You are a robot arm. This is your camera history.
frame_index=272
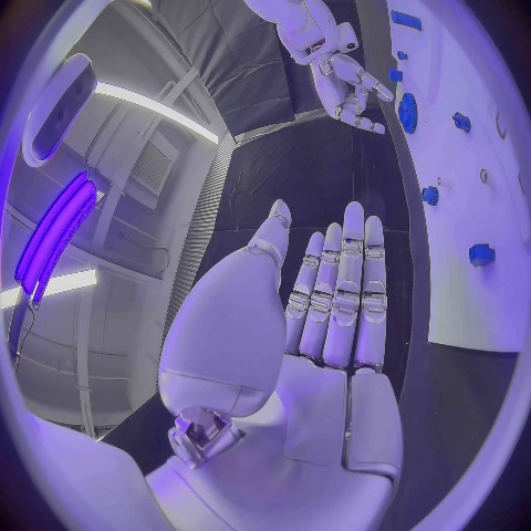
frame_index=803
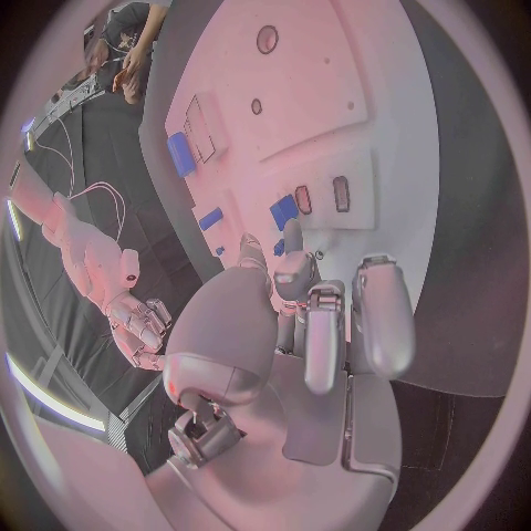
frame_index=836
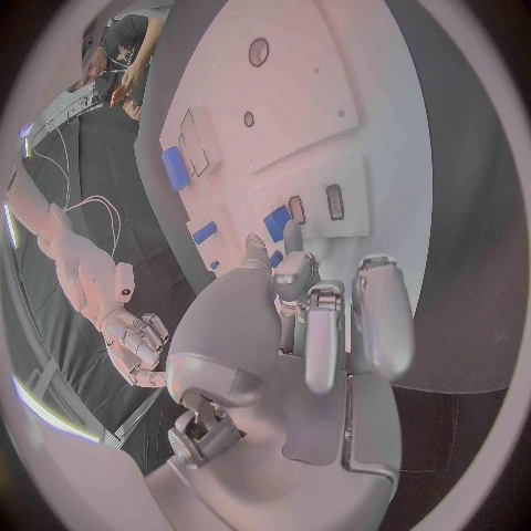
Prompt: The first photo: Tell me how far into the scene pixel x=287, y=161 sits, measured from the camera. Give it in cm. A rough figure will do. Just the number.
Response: 97

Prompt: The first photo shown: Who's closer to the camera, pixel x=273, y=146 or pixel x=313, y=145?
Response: pixel x=313, y=145

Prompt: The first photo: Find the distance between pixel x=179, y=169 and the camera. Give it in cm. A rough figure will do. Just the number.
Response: 181

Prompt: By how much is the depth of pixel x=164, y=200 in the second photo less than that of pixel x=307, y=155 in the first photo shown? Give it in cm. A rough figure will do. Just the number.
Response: 39

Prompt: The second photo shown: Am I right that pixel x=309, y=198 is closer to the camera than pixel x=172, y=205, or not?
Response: yes

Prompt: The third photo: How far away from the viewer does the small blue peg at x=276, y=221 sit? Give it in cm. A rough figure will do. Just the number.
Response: 13

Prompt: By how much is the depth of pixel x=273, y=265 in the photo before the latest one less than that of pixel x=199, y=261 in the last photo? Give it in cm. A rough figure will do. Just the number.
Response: 19

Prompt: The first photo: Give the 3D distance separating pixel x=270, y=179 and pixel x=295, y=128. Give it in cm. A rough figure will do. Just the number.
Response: 44

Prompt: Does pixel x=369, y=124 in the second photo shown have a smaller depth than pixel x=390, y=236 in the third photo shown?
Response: yes

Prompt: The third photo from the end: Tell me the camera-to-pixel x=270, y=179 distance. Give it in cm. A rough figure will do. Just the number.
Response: 101

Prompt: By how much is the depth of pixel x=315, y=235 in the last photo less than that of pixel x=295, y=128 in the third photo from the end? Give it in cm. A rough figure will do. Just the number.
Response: 87

